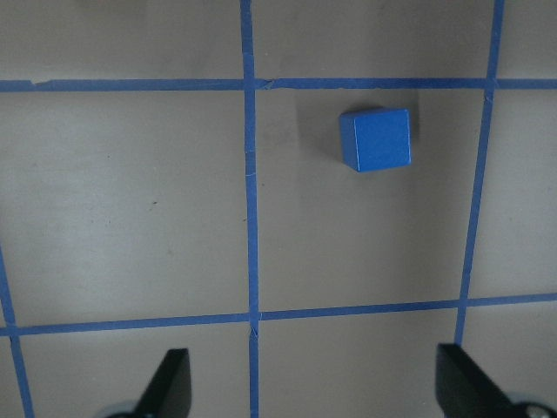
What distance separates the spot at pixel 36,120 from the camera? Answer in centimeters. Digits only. 36.1
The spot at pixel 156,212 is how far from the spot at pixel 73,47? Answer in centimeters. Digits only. 16.0
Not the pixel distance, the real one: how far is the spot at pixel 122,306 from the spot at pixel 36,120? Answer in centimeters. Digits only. 19.6
